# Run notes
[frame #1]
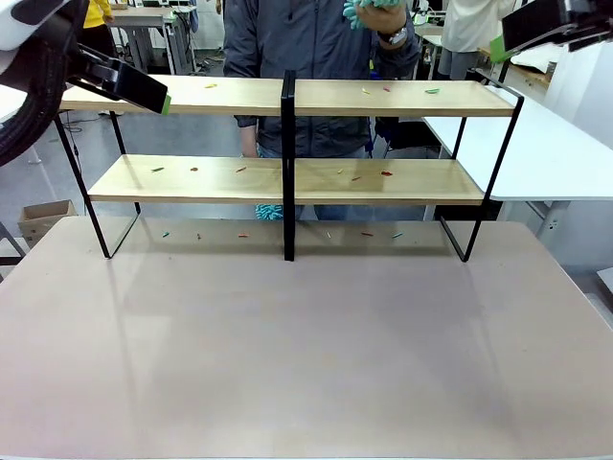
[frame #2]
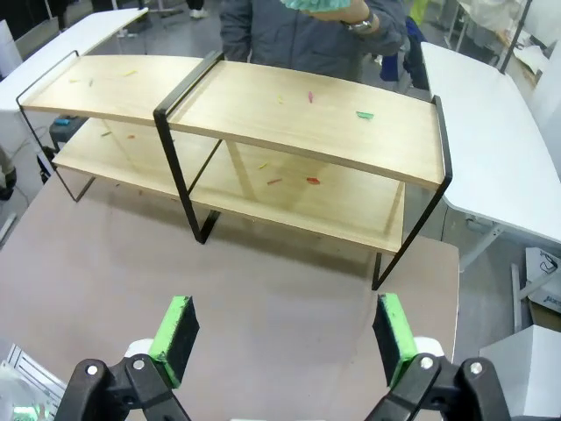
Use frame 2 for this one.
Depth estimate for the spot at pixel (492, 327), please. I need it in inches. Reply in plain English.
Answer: Relative to the camera, the spot at pixel (492, 327) sits at a depth of 49.4 inches.
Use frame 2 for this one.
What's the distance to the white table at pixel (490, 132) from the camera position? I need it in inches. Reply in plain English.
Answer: The camera is separated from the white table at pixel (490, 132) by 37.3 inches.
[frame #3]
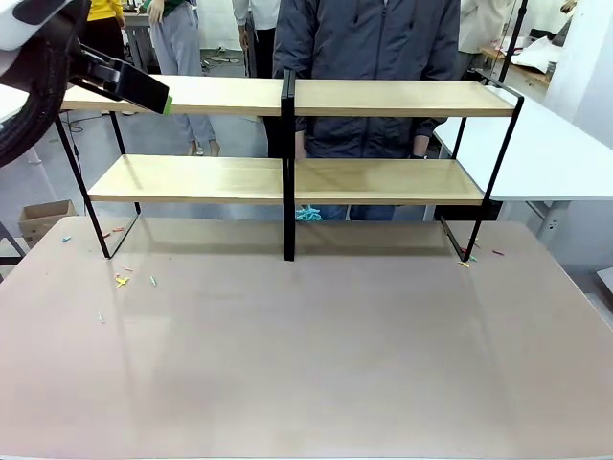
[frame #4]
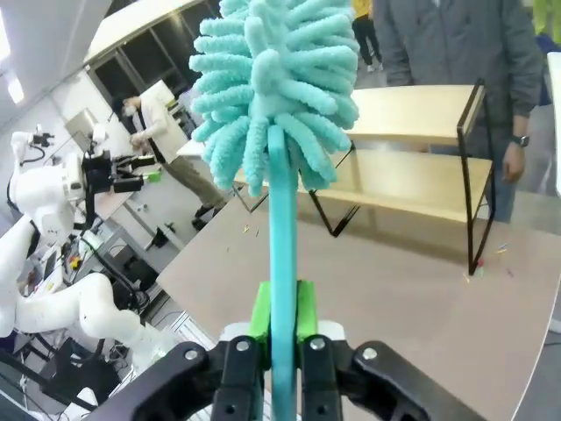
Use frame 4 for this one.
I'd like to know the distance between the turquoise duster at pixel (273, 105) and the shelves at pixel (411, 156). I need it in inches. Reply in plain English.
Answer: Taking depth into account, the turquoise duster at pixel (273, 105) and the shelves at pixel (411, 156) are 27.2 inches apart.
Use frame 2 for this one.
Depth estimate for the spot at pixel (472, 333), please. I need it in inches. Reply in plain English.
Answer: Judging by eye, the spot at pixel (472, 333) is 49.1 inches from the camera.
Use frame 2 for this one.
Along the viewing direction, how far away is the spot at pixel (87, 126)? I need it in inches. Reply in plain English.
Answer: The spot at pixel (87, 126) is at a depth of 27.7 inches.
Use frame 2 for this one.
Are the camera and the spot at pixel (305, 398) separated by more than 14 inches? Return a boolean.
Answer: true
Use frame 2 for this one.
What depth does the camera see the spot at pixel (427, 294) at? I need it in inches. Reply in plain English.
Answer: The estimated depth of the spot at pixel (427, 294) from the camera is 25.1 inches.
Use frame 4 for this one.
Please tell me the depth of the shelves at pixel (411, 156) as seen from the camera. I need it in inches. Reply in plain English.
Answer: The depth at the shelves at pixel (411, 156) is 28.2 inches.
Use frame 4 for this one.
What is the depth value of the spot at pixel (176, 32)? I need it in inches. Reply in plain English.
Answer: The range from the camera to the spot at pixel (176, 32) is 213.4 inches.
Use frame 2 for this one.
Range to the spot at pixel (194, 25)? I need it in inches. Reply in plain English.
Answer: In camera coordinates, the spot at pixel (194, 25) has a depth of 128.6 inches.
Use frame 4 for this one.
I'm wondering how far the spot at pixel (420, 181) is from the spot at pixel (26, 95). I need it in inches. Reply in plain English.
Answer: The spot at pixel (420, 181) lies at a distance from the spot at pixel (26, 95) of about 212.5 inches.
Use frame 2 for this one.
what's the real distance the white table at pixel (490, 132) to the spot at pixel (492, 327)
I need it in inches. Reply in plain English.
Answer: distance from the white table at pixel (490, 132) to the spot at pixel (492, 327) is roughly 37.4 inches
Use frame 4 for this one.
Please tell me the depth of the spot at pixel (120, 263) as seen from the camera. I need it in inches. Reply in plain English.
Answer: The spot at pixel (120, 263) is at a depth of 101.7 inches.
